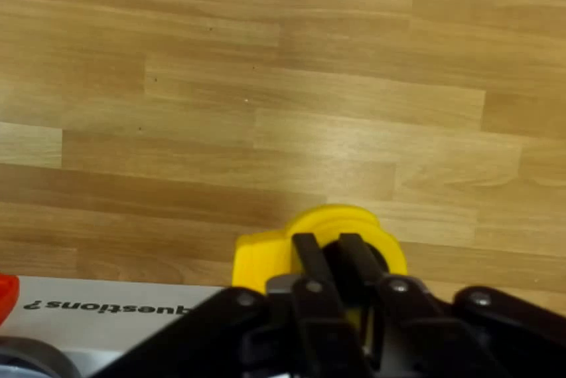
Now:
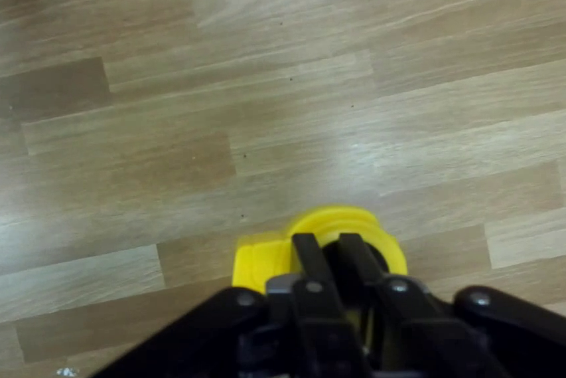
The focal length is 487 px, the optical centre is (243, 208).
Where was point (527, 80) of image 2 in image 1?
[395, 92]
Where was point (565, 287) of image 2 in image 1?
hidden
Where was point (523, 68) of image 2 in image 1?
[395, 81]
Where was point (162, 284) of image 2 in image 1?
[59, 164]
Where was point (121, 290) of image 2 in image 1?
[22, 157]
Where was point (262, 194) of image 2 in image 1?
[160, 115]
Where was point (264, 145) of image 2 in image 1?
[174, 76]
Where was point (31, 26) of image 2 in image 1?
out of view
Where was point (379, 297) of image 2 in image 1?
on the gripper
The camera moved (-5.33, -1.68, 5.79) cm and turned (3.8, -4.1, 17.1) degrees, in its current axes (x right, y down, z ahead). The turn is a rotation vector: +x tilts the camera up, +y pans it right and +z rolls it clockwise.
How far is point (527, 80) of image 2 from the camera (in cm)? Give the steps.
Match in image 1: (395, 92)
Lens distortion: small
With the camera's turn undone = (395, 92) rotated by (-3.8, 4.1, -17.1) degrees = (394, 78)
Shift in x = 394 - 527 = -133 px
Pixels from centre = 394 - 243 = 151 px
Depth = (focal length · move right - pixels from centre · move ahead) / shift = (487 · (-5.33) - 151 · 5.79) / (-133) = (-2595.71 - 874.29) / (-133) = -3470 / (-133) = 26.1 cm
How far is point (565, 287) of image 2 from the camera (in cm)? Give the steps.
Match in image 1: hidden, so can't triangulate
Depth by eye ≈ 26.8 cm
